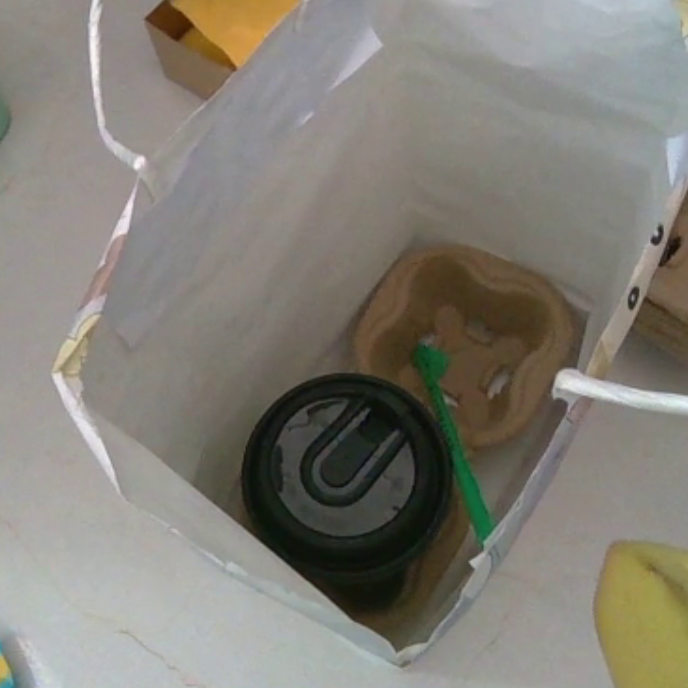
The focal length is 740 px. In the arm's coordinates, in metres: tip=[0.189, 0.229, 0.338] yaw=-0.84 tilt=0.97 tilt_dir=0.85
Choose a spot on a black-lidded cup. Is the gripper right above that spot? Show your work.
Black-lidded cup: pixel (347, 465)
Spot straight below the gripper: (370, 675)
Gap right in the picture ~ 0.000 m
Gap up in the picture ~ 0.073 m
Picture right, in the arm's axes = (cos(yaw), sin(yaw)) = (cos(-0.84), sin(-0.84)) = (0.667, -0.745)
Picture up, in the arm's axes = (-sin(yaw), cos(yaw)) = (0.745, 0.667)
Move = gap right * picture right + gap up * picture up = 0.000 * (0.667, -0.745) + 0.073 * (0.745, 0.667) = (0.054, 0.049) m
Goal = tip + move = (0.189, 0.229) + (0.054, 0.049) = (0.243, 0.278) m
Length of the move = sqrt(0.054**2 + 0.049**2) = 0.073 m
Lined up (within 0.02 m)? 0.073 >= 0.02, so no
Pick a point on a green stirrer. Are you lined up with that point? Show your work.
Green stirrer: pixel (452, 443)
Spot straight below the gripper: (370, 675)
Gap right in the picture ~ 0.045 m
Gap up in the picture ~ 0.089 m
Picture right, in the arm's axes = (cos(yaw), sin(yaw)) = (cos(-0.84), sin(-0.84)) = (0.667, -0.745)
Picture up, in the arm's axes = (-sin(yaw), cos(yaw)) = (0.745, 0.667)
Move = gap right * picture right + gap up * picture up = 0.045 * (0.667, -0.745) + 0.089 * (0.745, 0.667) = (0.096, 0.026) m
Goal = tip + move = (0.189, 0.229) + (0.096, 0.026) = (0.285, 0.255) m
Length of the move = sqrt(0.096**2 + 0.026**2) = 0.099 m
Lined up (within 0.02 m)? 0.099 >= 0.02, so no
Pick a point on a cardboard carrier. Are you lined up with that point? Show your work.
Cardboard carrier: pixel (471, 330)
Spot straight below the gripper: (370, 675)
Gap right in the picture ~ 0.071 m
Gap up in the picture ~ 0.186 m
Picture right, in the arm's axes = (cos(yaw), sin(yaw)) = (cos(-0.84), sin(-0.84)) = (0.667, -0.745)
Picture up, in the arm's axes = (-sin(yaw), cos(yaw)) = (0.745, 0.667)
Move = gap right * picture right + gap up * picture up = 0.071 * (0.667, -0.745) + 0.186 * (0.745, 0.667) = (0.186, 0.071) m
Goal = tip + move = (0.189, 0.229) + (0.186, 0.071) = (0.375, 0.300) m
Length of the move = sqrt(0.186**2 + 0.071**2) = 0.199 m
Lined up (within 0.02 m)? 0.199 >= 0.02, so no
